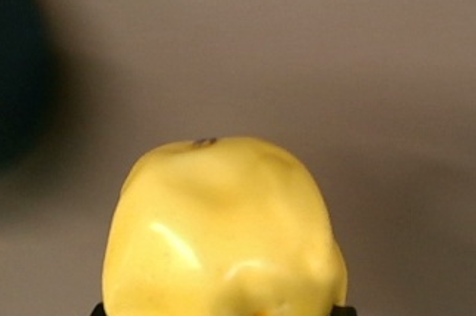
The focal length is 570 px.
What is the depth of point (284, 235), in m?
0.144
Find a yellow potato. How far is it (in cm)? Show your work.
Pixel: (225, 268)
Edge pixels: (104, 301), (343, 301)
Apparent size = 343 - 104 = 239 px
Physical size ≈ 6.2 cm
Depth = focal length · physical size / apparent size = 570 · 6.2 / 239 = 14.8 cm
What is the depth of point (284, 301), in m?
0.139
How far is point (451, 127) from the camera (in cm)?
28.7
